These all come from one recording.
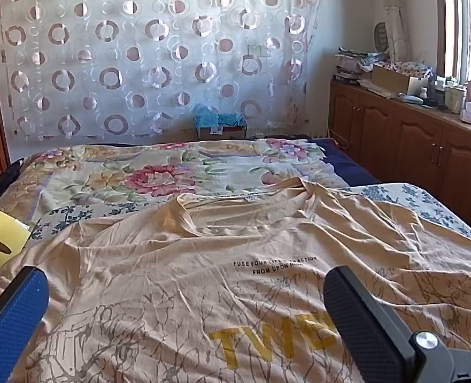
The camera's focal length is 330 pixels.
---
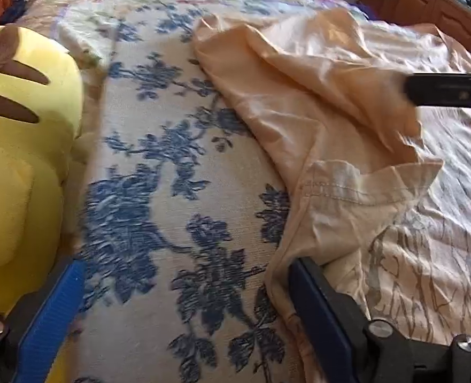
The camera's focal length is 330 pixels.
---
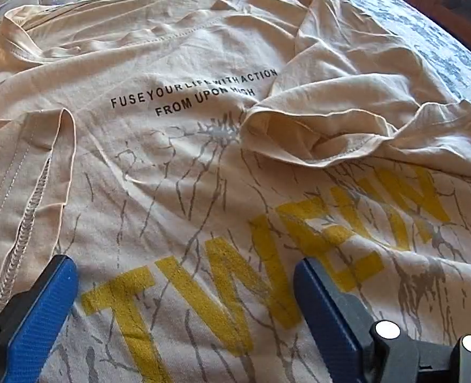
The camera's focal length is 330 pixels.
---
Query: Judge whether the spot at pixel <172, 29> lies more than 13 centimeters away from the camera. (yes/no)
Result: yes
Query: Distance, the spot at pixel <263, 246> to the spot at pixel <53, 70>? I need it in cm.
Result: roughly 15 centimeters
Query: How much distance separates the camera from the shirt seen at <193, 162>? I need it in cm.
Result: roughly 14 centimeters
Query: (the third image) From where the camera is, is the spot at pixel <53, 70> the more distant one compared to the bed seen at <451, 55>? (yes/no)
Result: no
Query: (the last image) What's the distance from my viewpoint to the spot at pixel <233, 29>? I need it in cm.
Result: roughly 21 centimeters
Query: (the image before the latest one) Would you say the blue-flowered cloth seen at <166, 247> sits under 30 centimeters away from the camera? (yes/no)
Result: yes
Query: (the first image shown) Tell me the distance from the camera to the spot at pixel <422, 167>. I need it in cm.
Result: roughly 151 centimeters
